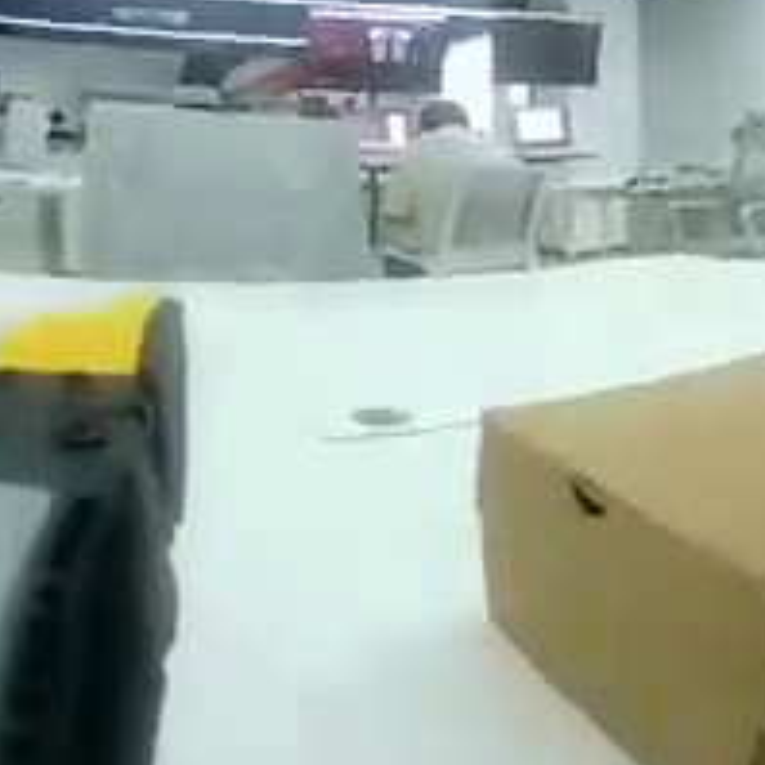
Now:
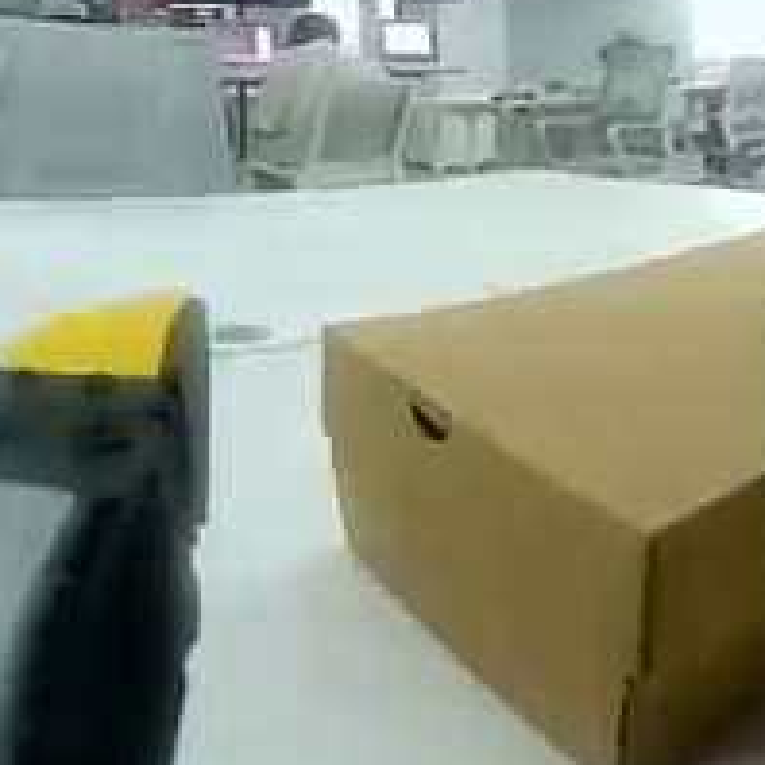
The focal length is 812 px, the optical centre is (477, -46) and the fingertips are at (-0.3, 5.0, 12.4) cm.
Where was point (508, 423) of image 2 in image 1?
[659, 498]
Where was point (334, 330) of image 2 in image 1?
[490, 415]
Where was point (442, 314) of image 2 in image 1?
[597, 399]
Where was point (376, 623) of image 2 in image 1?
[513, 688]
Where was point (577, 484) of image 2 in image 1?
[725, 552]
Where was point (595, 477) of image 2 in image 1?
[741, 544]
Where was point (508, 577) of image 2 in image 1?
[645, 641]
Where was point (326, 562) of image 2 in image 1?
[466, 630]
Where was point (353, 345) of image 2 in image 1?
[508, 429]
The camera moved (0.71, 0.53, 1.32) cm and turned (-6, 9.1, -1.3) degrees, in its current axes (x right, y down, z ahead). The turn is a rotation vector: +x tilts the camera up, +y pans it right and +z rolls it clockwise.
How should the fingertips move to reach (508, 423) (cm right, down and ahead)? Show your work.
Same point in image 1: (659, 498)
Lens distortion: too large to triangulate
Depth ≈ 17.0 cm
Right of the camera ≈ 0.7 cm
Down from the camera ≈ 11.2 cm
From the fingertips = (right, down, depth) - fingertips = (0.7, 11.2, 17.0) - (-0.3, 5.0, 12.4) = (1.0, 6.2, 4.6) cm
Would the fingertips close on that exact spot? no
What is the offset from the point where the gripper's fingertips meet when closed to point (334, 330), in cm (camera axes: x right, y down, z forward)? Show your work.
Same point in image 1: (490, 415)
Lens distortion: too large to triangulate
Depth ≈ 23.6 cm
Right of the camera ≈ -4.6 cm
Down from the camera ≈ 12.0 cm
From the fingertips = (right, down, depth) - fingertips = (-4.6, 12.0, 23.6) - (-0.3, 5.0, 12.4) = (-4.3, 7.0, 11.2) cm
Would the fingertips close on that exact spot? no
